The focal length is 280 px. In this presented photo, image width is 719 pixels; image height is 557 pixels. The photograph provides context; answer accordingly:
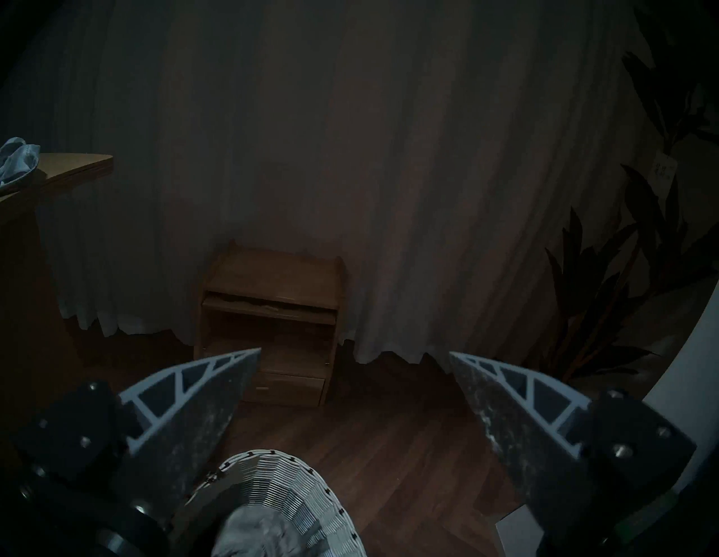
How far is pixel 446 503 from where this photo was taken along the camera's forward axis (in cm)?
69.3

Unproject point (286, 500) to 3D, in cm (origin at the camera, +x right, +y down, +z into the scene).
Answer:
(-13.2, 42.7, 46.1)

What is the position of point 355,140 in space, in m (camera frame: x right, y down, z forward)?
(0.001, -0.407, 0.800)

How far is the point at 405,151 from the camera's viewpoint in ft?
2.607

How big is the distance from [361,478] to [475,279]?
76.0 cm

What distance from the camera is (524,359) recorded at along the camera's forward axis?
122.4 cm

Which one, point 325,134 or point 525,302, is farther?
point 525,302

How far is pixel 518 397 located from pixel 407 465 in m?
0.911

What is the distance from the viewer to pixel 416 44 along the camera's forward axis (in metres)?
0.667

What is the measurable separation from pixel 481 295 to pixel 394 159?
1.925ft

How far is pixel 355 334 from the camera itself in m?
1.143

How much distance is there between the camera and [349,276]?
103.0cm

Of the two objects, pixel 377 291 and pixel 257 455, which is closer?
pixel 257 455

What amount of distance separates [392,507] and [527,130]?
1.171 m

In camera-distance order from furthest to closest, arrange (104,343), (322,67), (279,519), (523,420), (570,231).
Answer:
(104,343)
(570,231)
(322,67)
(279,519)
(523,420)

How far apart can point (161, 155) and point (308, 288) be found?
598 millimetres

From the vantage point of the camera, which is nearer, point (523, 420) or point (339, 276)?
point (523, 420)

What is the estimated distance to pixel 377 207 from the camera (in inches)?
35.53

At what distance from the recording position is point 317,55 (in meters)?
0.673

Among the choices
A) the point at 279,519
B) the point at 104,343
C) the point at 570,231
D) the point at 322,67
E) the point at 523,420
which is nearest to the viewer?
the point at 523,420

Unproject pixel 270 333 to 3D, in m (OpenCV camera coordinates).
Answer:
(-0.296, 0.200, 0.935)

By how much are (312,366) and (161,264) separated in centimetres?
63.6

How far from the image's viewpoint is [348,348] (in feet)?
3.843
